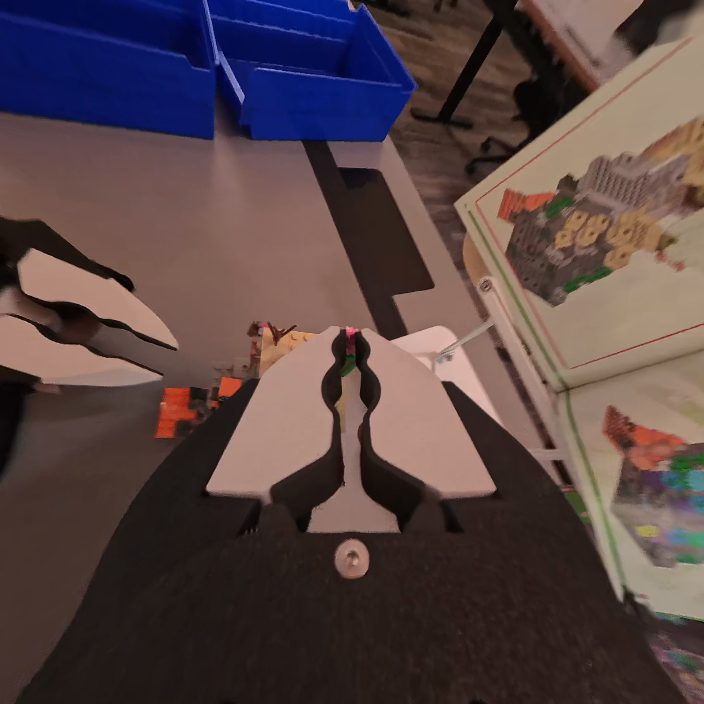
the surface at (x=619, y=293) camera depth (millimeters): 207
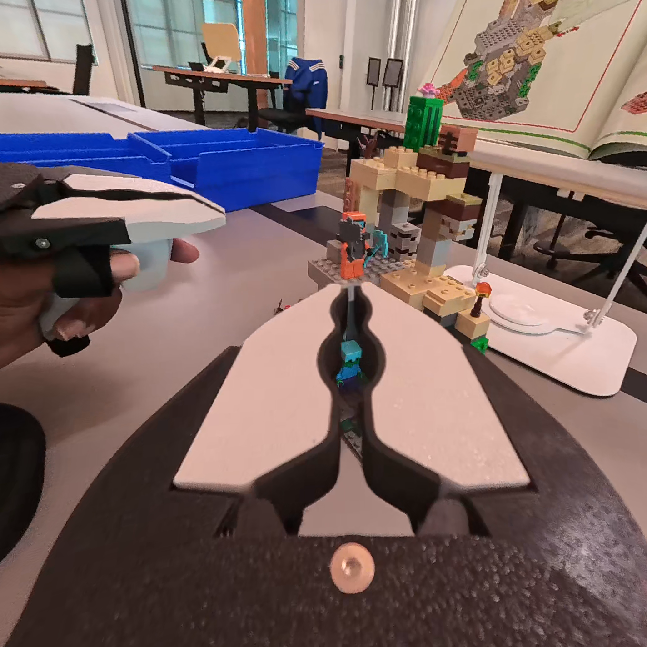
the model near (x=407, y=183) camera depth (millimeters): 233
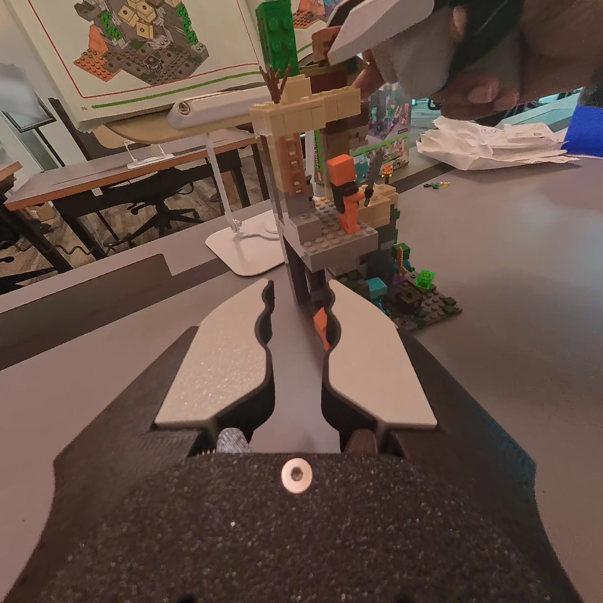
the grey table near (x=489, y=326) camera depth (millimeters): 211
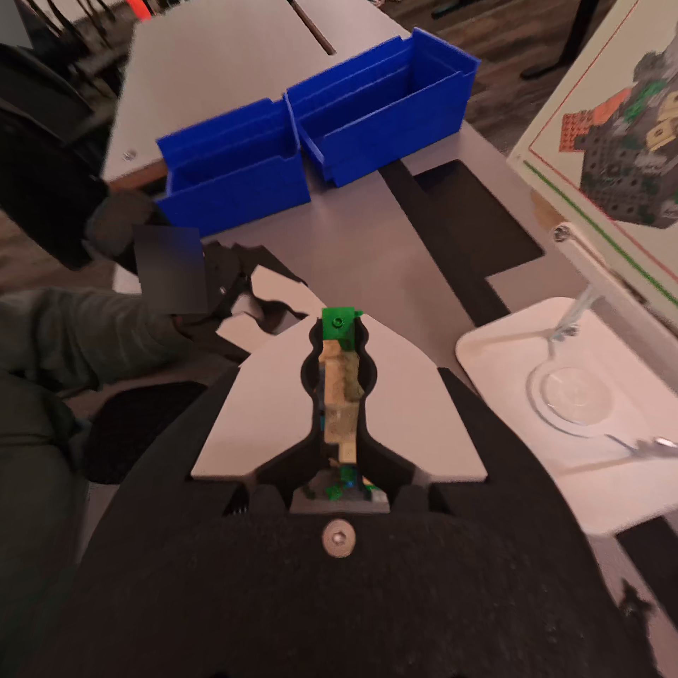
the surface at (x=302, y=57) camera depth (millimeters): 720
